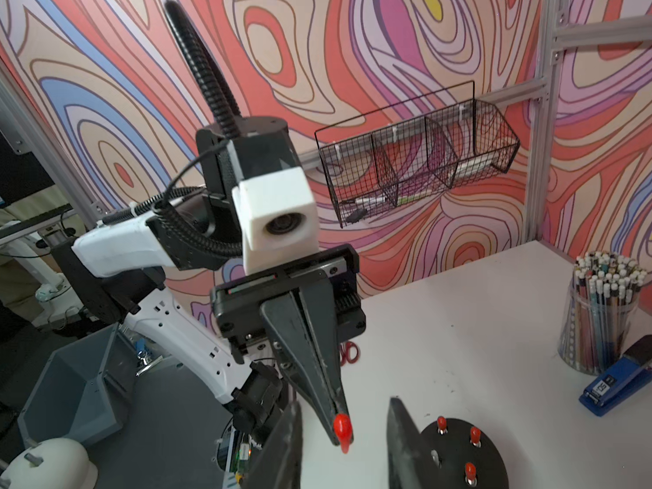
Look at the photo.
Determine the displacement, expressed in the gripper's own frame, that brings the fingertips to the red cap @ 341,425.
left: 0.3 centimetres / down: 4.8 centimetres / forward: 2.9 centimetres
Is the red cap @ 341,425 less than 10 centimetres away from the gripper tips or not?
yep
